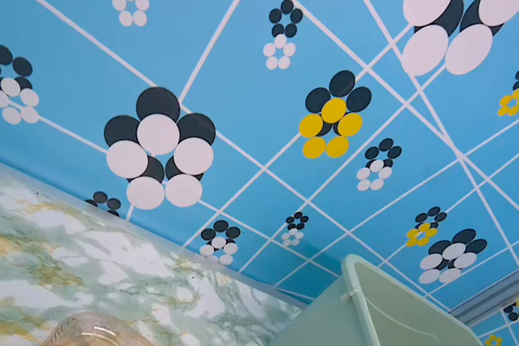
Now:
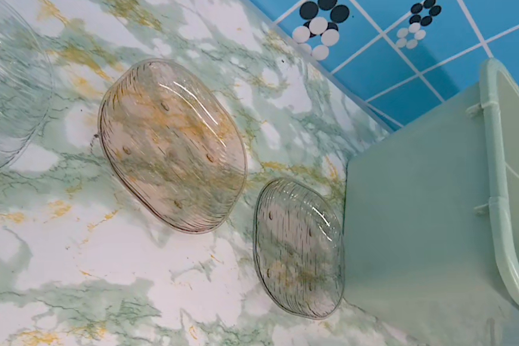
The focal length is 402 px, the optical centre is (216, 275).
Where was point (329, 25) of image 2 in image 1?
[227, 241]
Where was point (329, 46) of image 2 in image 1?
[232, 254]
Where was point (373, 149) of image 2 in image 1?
[287, 329]
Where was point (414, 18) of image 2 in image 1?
[290, 226]
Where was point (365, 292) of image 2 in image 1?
out of view
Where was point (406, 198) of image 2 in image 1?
out of view
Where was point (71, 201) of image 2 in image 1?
out of view
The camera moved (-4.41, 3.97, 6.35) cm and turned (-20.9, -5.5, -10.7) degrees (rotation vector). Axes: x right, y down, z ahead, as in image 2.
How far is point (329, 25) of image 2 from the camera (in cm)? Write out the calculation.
Match in image 1: (227, 241)
Lens distortion: small, but non-square pixels can throw off triangulation
Depth by eye: about 55.5 cm
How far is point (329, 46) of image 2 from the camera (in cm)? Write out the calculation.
Match in image 1: (232, 254)
Lens distortion: small, but non-square pixels can throw off triangulation
Depth by eye: about 58.5 cm
